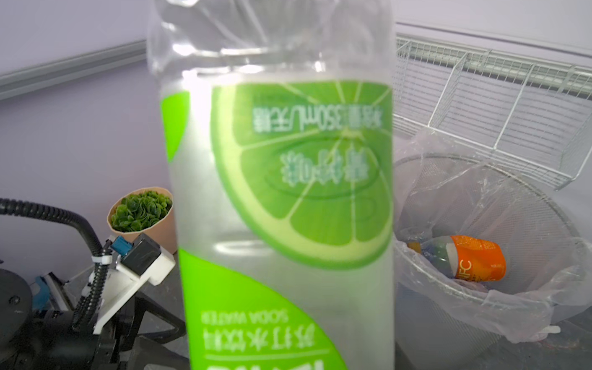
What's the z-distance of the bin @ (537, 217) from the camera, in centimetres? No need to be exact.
41cm
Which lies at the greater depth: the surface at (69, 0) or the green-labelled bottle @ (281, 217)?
The surface at (69, 0)
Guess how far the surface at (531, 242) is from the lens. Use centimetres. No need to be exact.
42cm
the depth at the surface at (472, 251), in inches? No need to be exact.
18in
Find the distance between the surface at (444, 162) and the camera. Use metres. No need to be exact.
0.48m
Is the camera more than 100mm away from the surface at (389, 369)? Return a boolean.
False
